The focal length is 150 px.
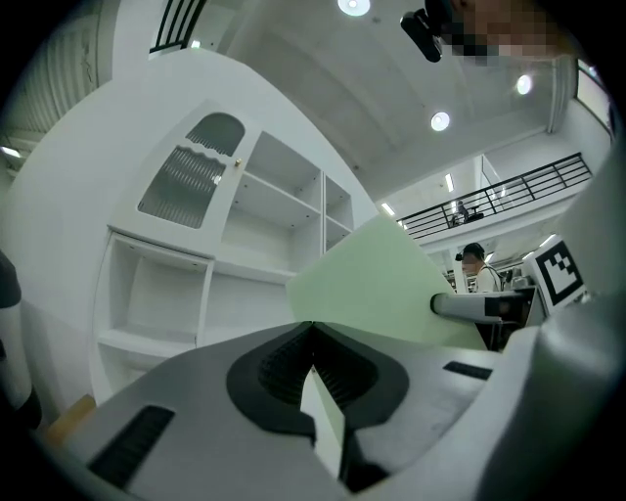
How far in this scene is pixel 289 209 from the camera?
67.3cm

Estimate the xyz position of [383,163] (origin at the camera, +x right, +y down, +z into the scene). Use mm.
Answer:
(2636, -3197, 4725)

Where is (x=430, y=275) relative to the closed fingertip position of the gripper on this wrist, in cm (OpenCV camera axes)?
(14.6, -2.0, 5.2)

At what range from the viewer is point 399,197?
5066 millimetres

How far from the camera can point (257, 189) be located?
542 mm

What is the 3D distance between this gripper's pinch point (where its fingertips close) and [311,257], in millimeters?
560

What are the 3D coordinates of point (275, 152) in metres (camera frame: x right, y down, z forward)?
(-0.197, -0.516, 0.684)

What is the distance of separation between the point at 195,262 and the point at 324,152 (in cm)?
166.9

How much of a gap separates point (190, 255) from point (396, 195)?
623.4cm

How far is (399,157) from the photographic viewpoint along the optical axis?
4.333 metres

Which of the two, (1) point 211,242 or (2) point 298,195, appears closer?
(1) point 211,242

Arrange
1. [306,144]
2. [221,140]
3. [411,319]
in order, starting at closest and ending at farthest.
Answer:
[411,319], [221,140], [306,144]

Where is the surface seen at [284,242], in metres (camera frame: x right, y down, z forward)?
(-0.157, -0.042, 0.799)

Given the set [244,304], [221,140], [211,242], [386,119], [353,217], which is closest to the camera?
[211,242]

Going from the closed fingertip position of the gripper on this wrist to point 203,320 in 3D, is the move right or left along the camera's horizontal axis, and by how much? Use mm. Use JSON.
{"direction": "left", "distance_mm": 279}

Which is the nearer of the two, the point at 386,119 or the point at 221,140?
the point at 221,140

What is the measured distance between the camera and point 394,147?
418.5 cm

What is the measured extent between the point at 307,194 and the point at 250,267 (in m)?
0.596

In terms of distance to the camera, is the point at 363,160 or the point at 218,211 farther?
the point at 363,160

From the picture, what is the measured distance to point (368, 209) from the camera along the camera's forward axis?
6.019 feet

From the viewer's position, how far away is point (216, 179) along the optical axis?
383 millimetres

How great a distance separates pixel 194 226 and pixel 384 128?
18.856 ft

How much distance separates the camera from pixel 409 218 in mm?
5006

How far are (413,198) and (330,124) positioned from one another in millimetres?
4025

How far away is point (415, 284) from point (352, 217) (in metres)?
0.808

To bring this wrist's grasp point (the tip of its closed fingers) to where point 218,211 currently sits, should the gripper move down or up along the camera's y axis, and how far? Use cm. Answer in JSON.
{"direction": "up", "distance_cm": 16.1}

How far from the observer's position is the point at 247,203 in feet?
2.031
